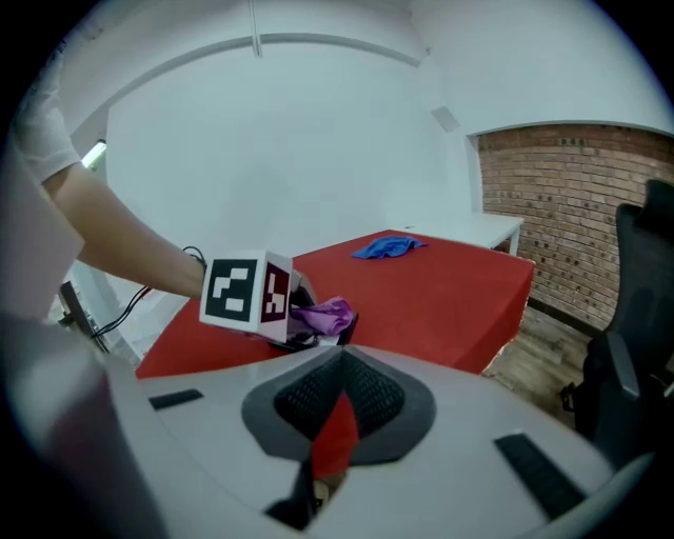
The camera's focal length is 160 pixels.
- Which is farther out, the point at column 416, row 296 or the purple cloth at column 326, row 313?
- The point at column 416, row 296
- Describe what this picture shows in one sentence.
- Seen through a wide-angle camera on a gripper, a person's arm reaches over a red-covered table where a device with a black-and-white marker block is by a purple cloth, and a blue cloth lies farther back.
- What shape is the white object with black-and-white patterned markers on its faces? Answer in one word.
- Cube
- The point at column 246, row 259 and the point at column 471, row 295: which one is nearer to the camera?
- The point at column 246, row 259
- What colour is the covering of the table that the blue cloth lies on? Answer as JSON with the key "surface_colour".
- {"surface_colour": "red"}
- Of the point at column 372, row 154 and the point at column 321, row 139, which lies nearer to the camera?
- The point at column 321, row 139
